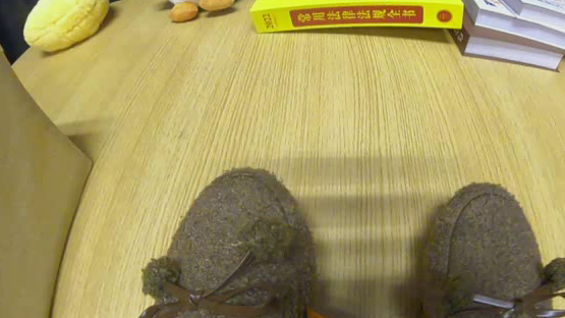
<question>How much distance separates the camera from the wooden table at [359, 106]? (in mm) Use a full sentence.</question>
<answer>Seen from the camera, the wooden table at [359, 106] lies at a depth of 310 millimetres.</answer>
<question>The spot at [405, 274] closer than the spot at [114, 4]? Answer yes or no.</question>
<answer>Yes</answer>
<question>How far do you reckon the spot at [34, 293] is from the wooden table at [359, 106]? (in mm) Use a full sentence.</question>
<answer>A straight line from the spot at [34, 293] to the wooden table at [359, 106] would be 345 millimetres long.</answer>
